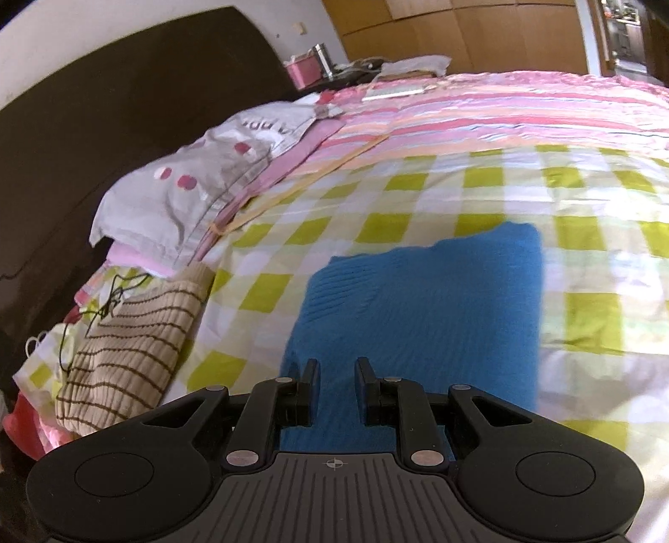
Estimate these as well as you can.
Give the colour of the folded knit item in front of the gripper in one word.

Blue

Tell me the distance between the camera and the blue knit sweater at [420, 315]. Measure in cm. Round it. Don't use digits.

seventeen centimetres

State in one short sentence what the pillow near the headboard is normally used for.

It is used to support the head while resting or sleeping.

From the camera, how far is the surface at [266, 341] (cm)? Round it. Don't use digits.

thirty-one centimetres

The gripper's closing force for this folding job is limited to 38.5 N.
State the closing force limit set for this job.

38.5 N

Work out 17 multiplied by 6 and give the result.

102

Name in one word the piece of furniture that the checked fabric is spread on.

Bed

Distance from the surface at [182, 164] to the blue knit sweater at [420, 315] (cm)? Round it. Don't use digits.

fifty-seven centimetres

